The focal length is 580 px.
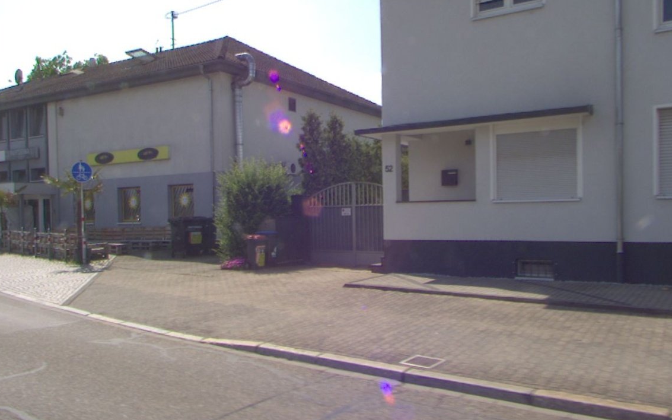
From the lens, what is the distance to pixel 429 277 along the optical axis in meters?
12.3

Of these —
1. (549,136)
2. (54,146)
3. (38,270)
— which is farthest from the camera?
(54,146)

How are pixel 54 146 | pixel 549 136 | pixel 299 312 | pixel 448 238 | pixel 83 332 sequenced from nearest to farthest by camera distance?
pixel 83 332 → pixel 299 312 → pixel 549 136 → pixel 448 238 → pixel 54 146

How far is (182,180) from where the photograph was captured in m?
23.0

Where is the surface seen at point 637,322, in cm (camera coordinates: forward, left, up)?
(772, -397, -142)

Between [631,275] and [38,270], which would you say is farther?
[38,270]

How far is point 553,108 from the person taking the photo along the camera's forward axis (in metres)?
11.5

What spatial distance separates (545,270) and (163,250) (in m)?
13.8

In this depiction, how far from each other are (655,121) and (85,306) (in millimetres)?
10782

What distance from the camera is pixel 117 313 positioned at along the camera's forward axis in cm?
963

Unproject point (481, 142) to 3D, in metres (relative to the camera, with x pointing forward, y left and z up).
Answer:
(12.31, -3.06, 1.37)

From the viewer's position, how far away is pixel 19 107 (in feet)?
93.2

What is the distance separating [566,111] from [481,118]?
5.29 ft

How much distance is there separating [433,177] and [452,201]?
187 cm

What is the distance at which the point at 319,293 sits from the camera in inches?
430

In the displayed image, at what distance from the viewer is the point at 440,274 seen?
12.8 m

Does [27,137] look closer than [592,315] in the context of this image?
No

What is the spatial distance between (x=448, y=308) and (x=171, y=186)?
1700cm

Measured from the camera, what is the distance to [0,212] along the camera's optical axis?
26280mm

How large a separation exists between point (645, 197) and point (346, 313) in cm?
603

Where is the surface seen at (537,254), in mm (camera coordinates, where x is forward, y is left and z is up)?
(11685, -4018, -862)

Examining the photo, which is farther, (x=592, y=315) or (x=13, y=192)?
(x=13, y=192)

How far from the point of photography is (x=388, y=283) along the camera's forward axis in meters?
11.3
